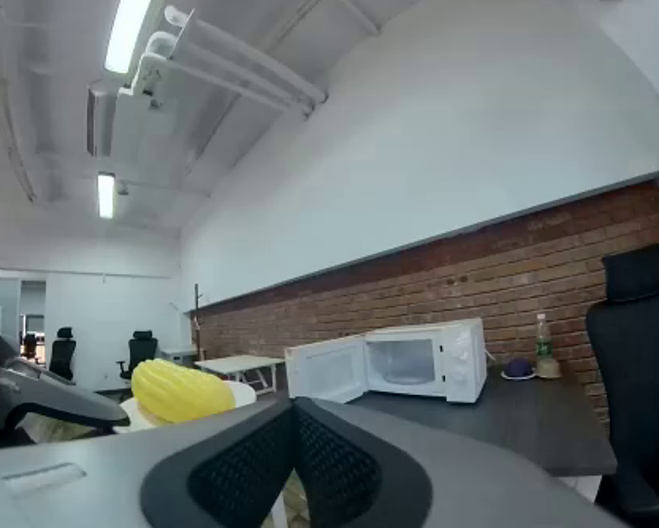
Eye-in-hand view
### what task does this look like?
probably putting something in the microwave

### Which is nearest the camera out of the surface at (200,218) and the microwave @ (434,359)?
the microwave @ (434,359)

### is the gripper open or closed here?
It looks closed, with the fingertips meeting.

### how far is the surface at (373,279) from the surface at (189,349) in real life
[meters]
3.11 m

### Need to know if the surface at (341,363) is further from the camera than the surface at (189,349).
no

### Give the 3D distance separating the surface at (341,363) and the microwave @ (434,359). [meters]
0.34 m

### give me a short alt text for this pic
Open white microwave on a dark table by a brick wall

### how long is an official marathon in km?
about 42.2 km

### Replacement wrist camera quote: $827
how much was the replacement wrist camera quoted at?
$827

